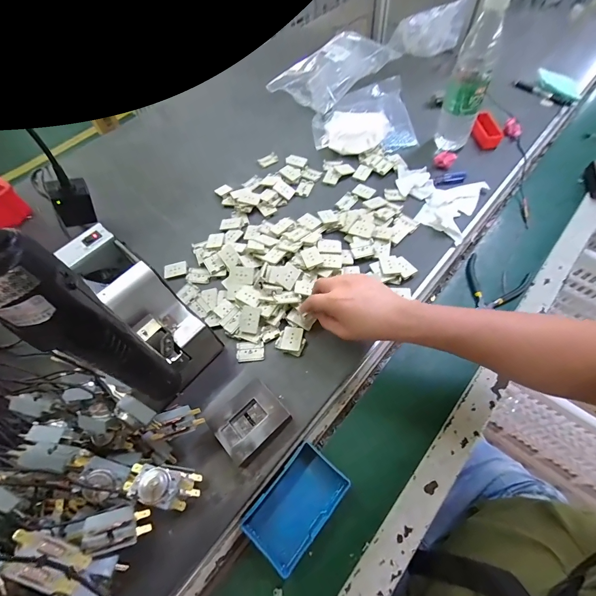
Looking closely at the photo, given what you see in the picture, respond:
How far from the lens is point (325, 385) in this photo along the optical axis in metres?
0.405

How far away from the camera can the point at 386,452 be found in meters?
0.453

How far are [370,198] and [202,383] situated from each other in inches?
16.27

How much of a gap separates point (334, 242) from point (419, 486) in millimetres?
345

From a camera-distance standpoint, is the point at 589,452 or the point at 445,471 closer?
the point at 445,471

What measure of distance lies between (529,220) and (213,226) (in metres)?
0.558

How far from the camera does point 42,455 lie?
27.8 centimetres

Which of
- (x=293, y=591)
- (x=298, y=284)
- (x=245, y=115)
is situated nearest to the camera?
(x=293, y=591)

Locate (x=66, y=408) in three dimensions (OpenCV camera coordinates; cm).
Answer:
(-27.8, 13.2, 36.9)

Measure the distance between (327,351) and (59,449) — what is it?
30.4 cm

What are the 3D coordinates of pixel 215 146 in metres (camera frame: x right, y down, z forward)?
(-0.181, -0.330, 0.672)

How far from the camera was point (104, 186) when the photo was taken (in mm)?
625

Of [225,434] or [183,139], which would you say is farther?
[183,139]

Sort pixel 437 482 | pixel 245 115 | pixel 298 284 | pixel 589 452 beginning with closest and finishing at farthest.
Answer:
pixel 437 482 → pixel 298 284 → pixel 589 452 → pixel 245 115

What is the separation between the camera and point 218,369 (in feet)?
1.420

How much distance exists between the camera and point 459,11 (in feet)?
2.265

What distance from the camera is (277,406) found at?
1.214ft

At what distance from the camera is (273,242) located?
0.501m

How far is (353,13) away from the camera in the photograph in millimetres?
789

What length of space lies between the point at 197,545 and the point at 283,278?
33.2 cm

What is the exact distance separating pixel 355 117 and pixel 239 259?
1.232 ft

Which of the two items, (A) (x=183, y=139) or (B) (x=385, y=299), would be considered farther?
(A) (x=183, y=139)

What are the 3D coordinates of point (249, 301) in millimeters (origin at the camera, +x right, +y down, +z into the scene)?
(-71, 5, 451)
